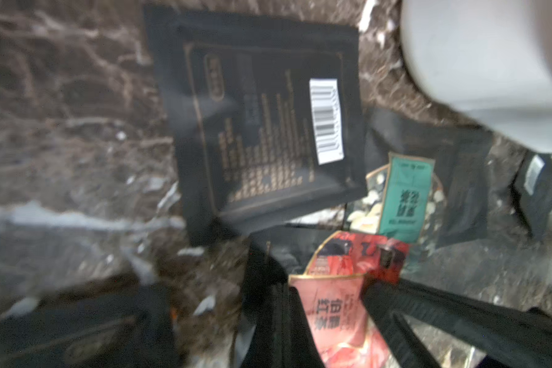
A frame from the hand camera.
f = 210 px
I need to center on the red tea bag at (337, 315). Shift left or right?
right
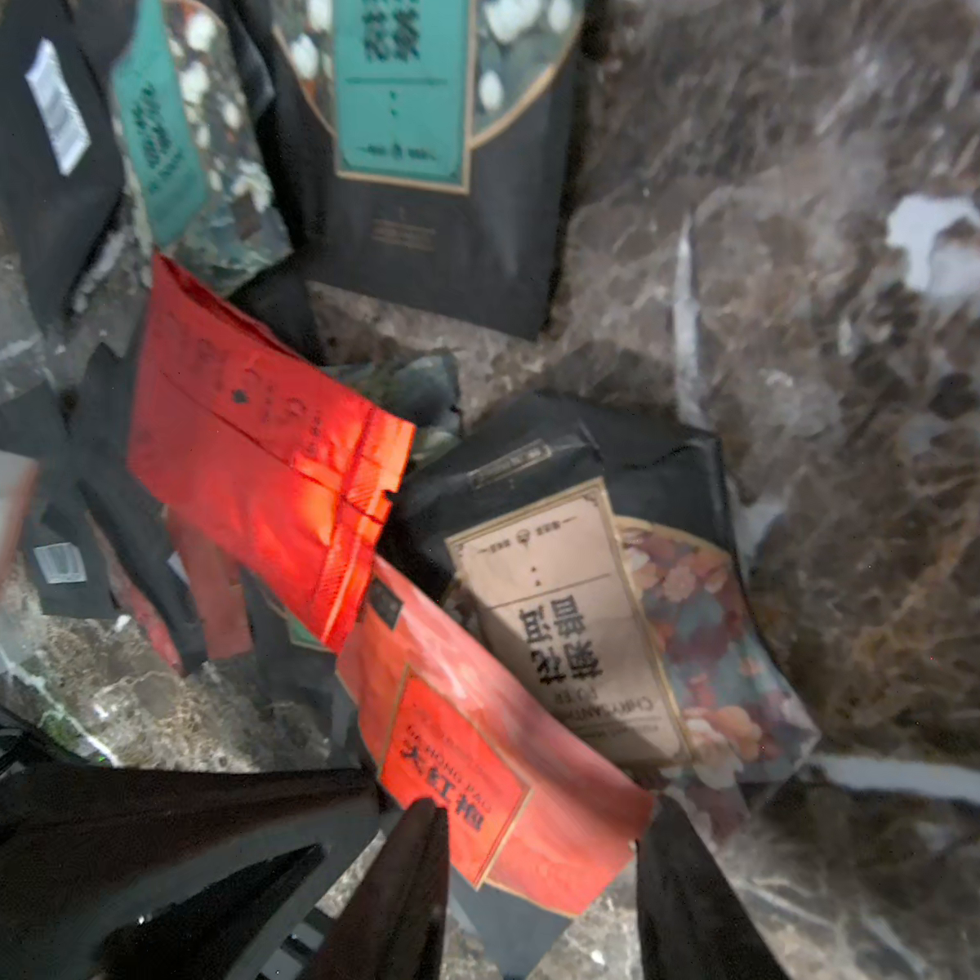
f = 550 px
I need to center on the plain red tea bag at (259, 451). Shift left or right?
left
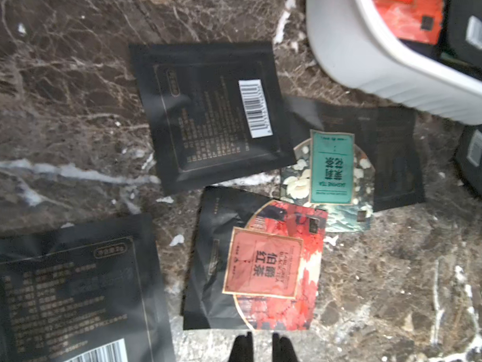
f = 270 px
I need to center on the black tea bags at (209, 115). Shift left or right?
left
